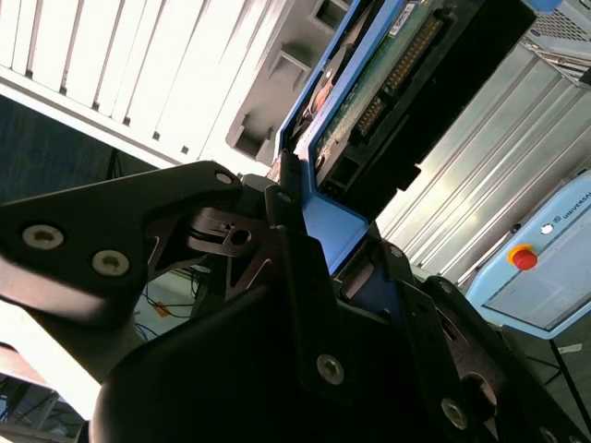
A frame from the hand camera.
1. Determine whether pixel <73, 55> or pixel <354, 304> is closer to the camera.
Pixel <354, 304>.
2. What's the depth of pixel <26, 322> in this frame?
I'd say 65 mm.
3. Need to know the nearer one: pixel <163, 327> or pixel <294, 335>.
The closer one is pixel <294, 335>.
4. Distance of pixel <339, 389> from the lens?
65 mm from the camera.
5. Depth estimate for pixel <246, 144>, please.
Maybe 461 mm.
